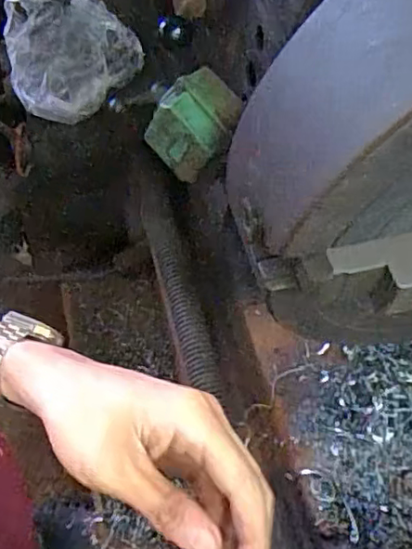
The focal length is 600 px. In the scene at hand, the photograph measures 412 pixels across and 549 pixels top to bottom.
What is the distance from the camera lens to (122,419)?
0.292 metres

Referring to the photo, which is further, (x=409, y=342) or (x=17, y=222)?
(x=17, y=222)

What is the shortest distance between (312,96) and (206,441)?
0.715 feet

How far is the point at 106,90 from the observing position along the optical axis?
0.813 meters

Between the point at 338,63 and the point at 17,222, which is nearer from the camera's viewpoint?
the point at 338,63

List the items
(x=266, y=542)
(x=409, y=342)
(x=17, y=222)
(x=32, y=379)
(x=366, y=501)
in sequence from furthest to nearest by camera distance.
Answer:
1. (x=17, y=222)
2. (x=409, y=342)
3. (x=366, y=501)
4. (x=32, y=379)
5. (x=266, y=542)

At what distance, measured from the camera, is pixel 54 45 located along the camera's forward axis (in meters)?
0.821

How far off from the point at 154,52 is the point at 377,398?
54.6 centimetres

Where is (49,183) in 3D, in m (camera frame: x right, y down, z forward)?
(-0.257, -0.149, 0.950)

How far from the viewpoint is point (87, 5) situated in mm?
865

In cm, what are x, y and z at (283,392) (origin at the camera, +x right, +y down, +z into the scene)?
(8.9, 13.7, 74.7)

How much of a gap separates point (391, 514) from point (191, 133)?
441 millimetres

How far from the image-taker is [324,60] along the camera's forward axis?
14.12 inches

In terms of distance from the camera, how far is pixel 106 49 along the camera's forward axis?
846mm

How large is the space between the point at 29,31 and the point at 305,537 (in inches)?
28.71

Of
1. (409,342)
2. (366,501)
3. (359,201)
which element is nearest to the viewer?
(359,201)

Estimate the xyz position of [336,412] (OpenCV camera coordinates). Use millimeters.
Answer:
(147, 156, 734)

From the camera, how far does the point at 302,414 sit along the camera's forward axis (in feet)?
2.430

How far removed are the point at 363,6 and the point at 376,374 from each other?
1.685 ft

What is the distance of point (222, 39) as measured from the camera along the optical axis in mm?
765

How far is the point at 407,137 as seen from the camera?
32.3 cm

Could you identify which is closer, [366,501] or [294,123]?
[294,123]
